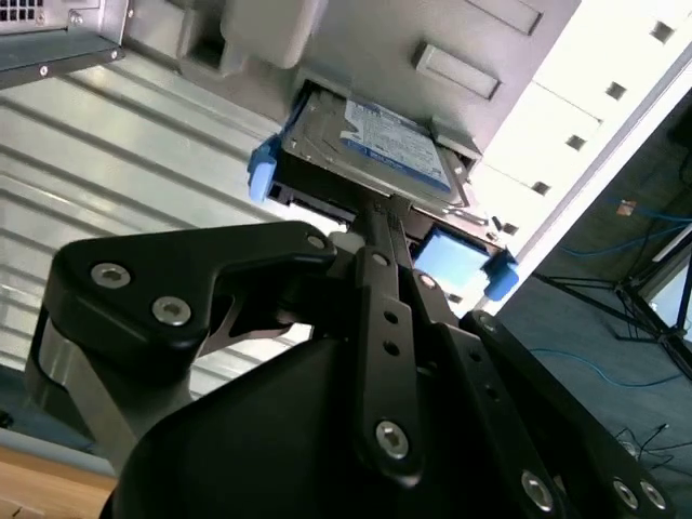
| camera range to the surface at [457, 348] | 94 millimeters |
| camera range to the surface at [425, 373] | 94 millimeters |
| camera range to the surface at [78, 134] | 321 millimeters |
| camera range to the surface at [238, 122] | 311 millimeters |
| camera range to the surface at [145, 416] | 68 millimeters |
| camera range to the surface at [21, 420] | 1781 millimeters |
